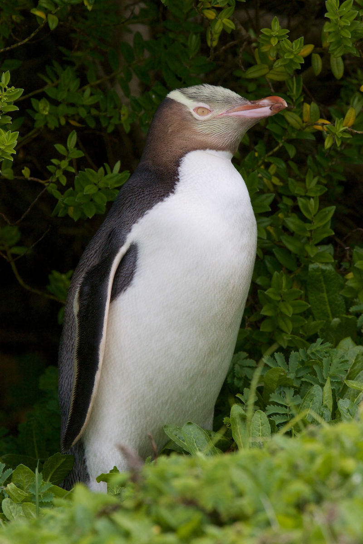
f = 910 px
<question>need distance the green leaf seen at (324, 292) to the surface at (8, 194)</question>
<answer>Approx. 65.9 centimetres.</answer>
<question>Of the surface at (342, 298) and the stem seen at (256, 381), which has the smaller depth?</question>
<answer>The stem seen at (256, 381).</answer>
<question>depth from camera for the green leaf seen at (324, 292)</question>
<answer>Approx. 119.0 centimetres.</answer>
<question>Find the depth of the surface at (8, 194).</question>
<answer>Approx. 159.8 centimetres.</answer>
